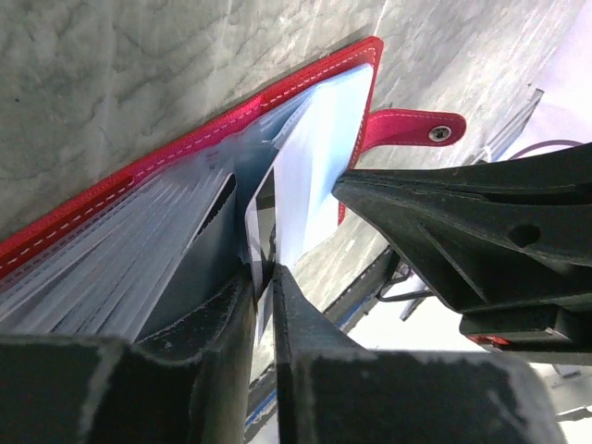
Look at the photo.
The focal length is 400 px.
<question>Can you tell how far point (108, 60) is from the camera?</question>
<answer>7.7 centimetres.</answer>
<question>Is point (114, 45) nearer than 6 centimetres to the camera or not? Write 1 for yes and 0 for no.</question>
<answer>0</answer>
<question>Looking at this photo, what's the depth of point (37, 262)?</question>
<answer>8.4 centimetres.</answer>
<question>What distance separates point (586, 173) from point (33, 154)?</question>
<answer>15.2 centimetres.</answer>
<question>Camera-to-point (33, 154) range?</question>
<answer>7.6 centimetres.</answer>
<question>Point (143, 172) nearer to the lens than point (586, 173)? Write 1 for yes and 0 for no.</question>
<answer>1</answer>
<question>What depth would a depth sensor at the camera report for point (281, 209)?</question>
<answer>13.8 centimetres.</answer>
